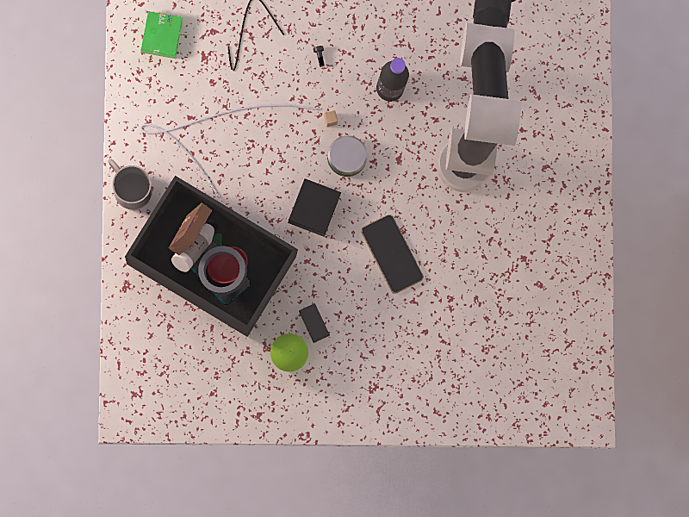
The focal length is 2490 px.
lens-to-point (204, 239) distance: 5.21 m
the bottle at (196, 247) to the block at (313, 323) dist: 0.30 m
est. distance the box at (161, 34) to point (202, 264): 0.52 m
depth reading for the block at (313, 323): 5.27 m
the box at (161, 34) z-depth: 5.33 m
depth at the bottle at (196, 247): 5.19 m
camera-nearest of point (228, 317) and point (87, 147): point (228, 317)
